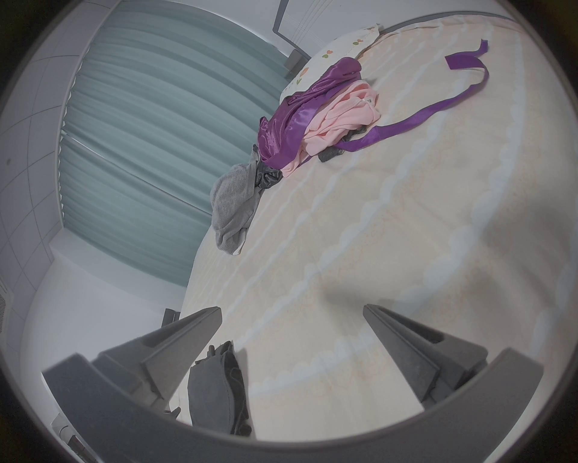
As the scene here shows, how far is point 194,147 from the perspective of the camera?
1.178m

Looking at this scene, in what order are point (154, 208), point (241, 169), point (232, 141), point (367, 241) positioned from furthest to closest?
1. point (154, 208)
2. point (232, 141)
3. point (241, 169)
4. point (367, 241)

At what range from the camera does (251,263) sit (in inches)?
11.22

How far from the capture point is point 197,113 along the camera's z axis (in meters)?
1.009

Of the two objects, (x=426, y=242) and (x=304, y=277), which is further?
(x=304, y=277)

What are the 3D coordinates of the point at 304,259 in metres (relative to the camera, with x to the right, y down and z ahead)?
(0.019, 0.031, 0.176)

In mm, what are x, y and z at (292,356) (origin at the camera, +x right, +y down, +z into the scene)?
(4, 121, 128)

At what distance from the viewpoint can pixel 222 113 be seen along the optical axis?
1062 millimetres

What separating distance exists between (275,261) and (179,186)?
5.392ft

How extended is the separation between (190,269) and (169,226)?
2.557 ft

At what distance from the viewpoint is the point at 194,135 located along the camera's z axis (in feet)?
3.644

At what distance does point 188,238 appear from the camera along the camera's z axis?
5.708ft

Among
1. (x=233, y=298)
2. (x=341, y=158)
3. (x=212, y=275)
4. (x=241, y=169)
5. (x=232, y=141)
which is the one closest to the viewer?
(x=341, y=158)

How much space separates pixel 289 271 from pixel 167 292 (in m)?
2.828

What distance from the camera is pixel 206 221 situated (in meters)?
1.658

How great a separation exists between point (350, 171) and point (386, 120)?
85 mm

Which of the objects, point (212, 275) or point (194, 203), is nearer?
point (212, 275)

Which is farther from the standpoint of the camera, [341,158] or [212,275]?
[212,275]

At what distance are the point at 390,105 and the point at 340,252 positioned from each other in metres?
0.208

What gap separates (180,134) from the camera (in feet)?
3.505

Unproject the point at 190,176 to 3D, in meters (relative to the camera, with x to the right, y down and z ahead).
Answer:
(-0.961, -0.540, 1.324)

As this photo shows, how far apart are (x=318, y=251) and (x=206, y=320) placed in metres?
0.123

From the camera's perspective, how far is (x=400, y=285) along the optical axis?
8.8cm
